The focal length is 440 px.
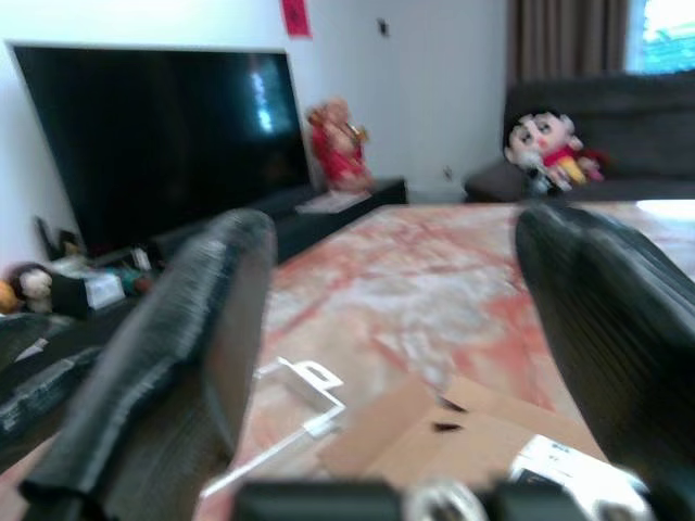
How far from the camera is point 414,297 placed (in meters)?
0.52

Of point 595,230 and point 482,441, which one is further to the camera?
point 482,441

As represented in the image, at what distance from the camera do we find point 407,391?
0.34 metres

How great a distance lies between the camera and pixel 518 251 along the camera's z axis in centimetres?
9.9

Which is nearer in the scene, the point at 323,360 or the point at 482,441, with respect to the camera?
the point at 482,441

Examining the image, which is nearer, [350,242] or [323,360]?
[323,360]

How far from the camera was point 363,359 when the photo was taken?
41.3 centimetres

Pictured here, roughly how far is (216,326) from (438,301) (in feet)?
1.51

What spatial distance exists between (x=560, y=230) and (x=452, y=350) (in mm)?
345

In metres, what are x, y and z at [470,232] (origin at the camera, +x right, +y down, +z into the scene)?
(0.205, -0.034, 0.718)

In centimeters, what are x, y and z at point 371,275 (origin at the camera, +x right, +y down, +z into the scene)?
(3.8, 3.0, 61.1)

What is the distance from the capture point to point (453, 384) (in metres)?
0.35

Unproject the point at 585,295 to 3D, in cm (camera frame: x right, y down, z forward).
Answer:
(3.9, 0.7, 7.1)

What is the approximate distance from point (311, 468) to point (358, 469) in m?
0.04

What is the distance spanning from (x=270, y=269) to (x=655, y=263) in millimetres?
69

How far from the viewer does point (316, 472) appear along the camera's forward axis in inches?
11.54

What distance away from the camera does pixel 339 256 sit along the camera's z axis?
0.71 meters

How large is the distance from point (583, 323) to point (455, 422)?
258mm

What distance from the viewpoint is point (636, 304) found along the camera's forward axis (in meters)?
0.06

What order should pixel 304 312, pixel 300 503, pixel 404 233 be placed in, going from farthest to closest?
pixel 404 233 > pixel 304 312 > pixel 300 503

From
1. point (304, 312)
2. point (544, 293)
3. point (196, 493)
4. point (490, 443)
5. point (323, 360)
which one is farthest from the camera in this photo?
point (304, 312)

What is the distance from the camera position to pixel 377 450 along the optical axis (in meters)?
0.29

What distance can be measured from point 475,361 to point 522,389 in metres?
0.05
